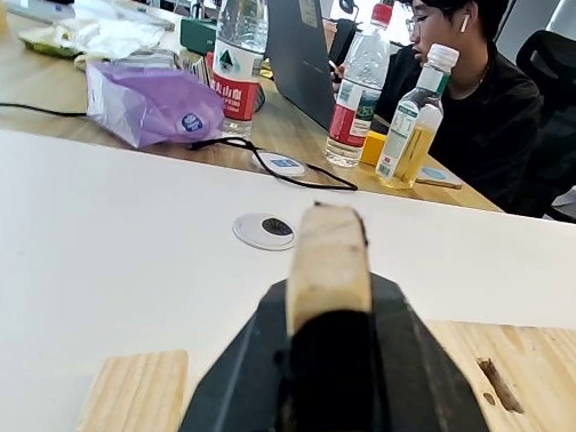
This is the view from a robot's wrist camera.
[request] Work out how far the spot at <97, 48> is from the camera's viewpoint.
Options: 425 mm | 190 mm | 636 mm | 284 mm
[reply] 636 mm
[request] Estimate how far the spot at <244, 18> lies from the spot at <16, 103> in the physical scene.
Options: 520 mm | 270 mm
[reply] 270 mm
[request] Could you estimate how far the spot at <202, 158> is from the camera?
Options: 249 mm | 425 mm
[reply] 425 mm
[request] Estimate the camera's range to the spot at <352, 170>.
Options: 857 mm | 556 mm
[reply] 556 mm
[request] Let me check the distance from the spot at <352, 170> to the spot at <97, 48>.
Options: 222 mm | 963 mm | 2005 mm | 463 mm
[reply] 463 mm
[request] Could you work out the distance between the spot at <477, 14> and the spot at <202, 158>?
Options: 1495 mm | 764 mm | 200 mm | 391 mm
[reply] 764 mm
